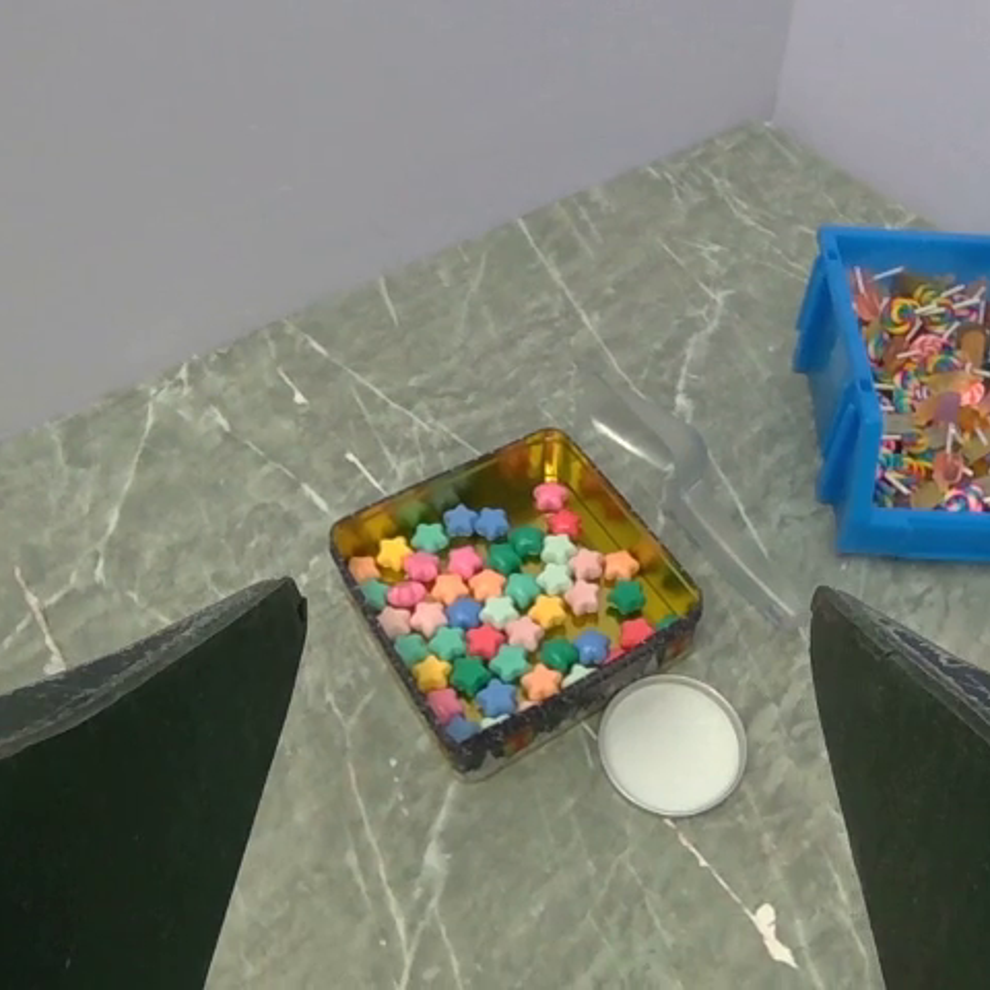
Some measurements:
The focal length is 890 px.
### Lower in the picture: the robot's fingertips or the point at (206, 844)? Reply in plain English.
In the picture, the point at (206, 844) appears lower than the robot's fingertips.

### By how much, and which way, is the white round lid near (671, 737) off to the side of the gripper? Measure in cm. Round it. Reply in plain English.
The lateral shift required before the jaws line up with the white round lid near (671, 737) is 5 cm to the right.

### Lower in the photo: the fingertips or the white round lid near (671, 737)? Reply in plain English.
The white round lid near (671, 737) is lower in the photo.

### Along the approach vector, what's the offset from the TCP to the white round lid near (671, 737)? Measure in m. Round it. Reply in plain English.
Moving straight along its axis, the tool tip reaches the level of the white round lid near (671, 737) after 0.14 m.

